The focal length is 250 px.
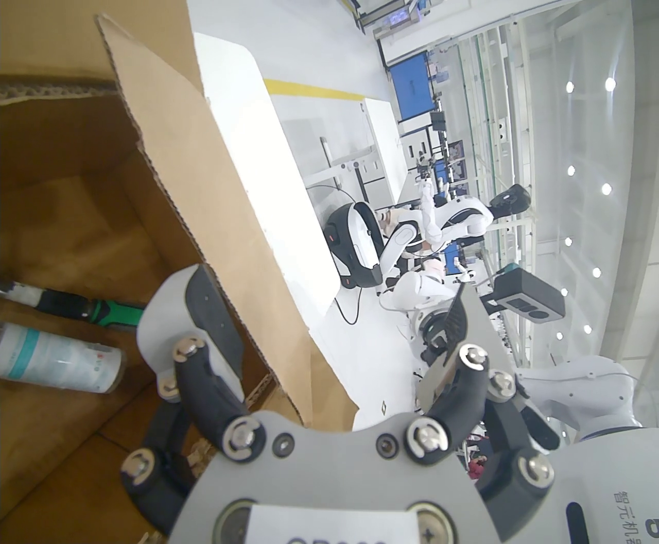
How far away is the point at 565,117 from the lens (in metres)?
4.454

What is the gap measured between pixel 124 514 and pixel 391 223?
2485 mm

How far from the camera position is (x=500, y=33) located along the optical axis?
4.120 meters

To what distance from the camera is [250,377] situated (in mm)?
224

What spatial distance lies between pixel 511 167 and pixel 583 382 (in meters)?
6.579

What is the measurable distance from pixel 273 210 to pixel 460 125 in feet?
21.433

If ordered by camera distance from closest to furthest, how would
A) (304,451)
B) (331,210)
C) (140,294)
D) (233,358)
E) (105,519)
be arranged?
(304,451)
(233,358)
(105,519)
(140,294)
(331,210)

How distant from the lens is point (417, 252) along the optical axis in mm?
2354

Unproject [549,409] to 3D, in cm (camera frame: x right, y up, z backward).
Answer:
(39.8, -25.6, -42.9)

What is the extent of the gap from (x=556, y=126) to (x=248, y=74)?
673.0 cm

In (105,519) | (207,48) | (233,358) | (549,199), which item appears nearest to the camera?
(233,358)

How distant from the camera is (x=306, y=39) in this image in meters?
2.351

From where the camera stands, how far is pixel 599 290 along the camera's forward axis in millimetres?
4330

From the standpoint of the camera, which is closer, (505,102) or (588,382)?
(588,382)

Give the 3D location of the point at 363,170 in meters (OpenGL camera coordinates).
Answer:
(0.359, 1.309, -3.142)

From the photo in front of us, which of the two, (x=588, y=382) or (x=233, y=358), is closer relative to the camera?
(x=233, y=358)

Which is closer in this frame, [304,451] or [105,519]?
[304,451]

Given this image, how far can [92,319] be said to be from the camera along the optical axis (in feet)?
0.688

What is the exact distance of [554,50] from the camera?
153.86 inches

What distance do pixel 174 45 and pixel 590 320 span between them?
22.644ft

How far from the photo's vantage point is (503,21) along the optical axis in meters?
3.774

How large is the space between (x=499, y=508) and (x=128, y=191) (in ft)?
1.164

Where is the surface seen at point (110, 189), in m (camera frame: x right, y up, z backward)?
(-0.234, 0.085, -0.241)
